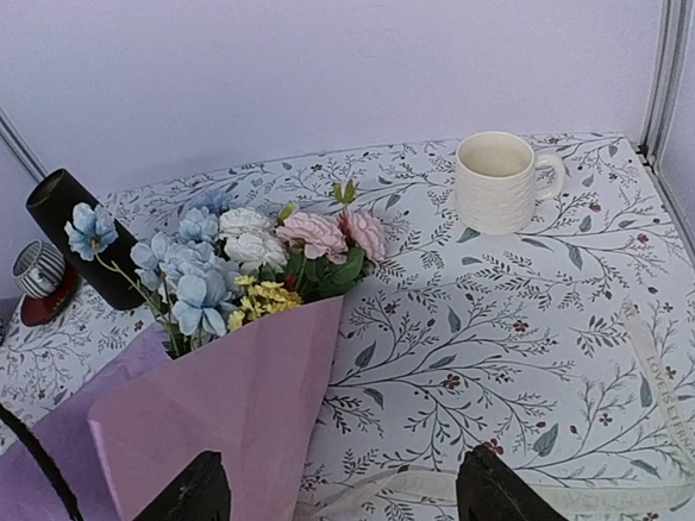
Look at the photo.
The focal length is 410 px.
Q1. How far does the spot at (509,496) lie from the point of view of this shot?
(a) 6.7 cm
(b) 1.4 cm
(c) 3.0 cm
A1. a

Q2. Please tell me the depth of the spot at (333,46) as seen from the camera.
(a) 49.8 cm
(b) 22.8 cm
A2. a

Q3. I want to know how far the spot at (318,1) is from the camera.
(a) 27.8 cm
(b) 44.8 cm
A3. b

